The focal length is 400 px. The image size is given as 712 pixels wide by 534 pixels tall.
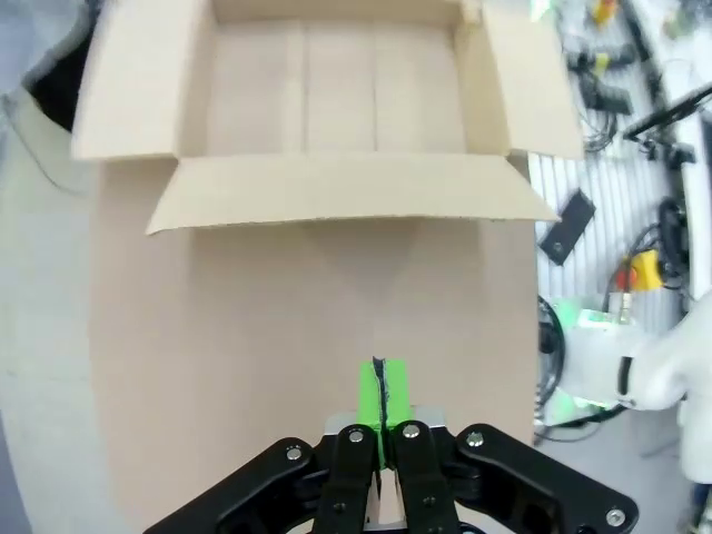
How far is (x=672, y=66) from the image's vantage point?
2.177ft

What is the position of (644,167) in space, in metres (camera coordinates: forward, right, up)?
(0.709, 0.627, 0.257)

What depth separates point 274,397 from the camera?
46.6 cm

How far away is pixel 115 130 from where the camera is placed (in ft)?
1.115

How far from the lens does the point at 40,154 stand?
1.192 m

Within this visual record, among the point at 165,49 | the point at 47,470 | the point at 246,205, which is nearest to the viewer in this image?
the point at 246,205

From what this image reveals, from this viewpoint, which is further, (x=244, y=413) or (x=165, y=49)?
(x=244, y=413)

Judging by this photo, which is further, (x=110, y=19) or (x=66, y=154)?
(x=66, y=154)

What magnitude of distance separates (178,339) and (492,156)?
0.421 metres

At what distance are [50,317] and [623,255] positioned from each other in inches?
69.37

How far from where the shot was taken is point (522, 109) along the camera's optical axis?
0.411 metres

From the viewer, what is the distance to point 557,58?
0.427 metres

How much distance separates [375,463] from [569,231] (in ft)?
2.287

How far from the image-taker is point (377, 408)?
12.1 cm

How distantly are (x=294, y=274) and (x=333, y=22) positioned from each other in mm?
366

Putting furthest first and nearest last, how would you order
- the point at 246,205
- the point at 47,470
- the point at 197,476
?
the point at 47,470
the point at 197,476
the point at 246,205

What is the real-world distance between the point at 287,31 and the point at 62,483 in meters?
1.720

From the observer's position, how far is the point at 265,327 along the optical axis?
1.531ft

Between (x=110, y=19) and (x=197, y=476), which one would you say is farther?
(x=197, y=476)

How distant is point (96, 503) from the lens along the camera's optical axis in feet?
3.823

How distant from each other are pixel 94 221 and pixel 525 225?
1.895 ft

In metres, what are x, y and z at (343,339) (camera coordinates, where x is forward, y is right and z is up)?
(0.480, -0.022, -0.067)

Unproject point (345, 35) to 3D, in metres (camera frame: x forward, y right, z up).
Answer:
(0.495, -0.022, 0.352)
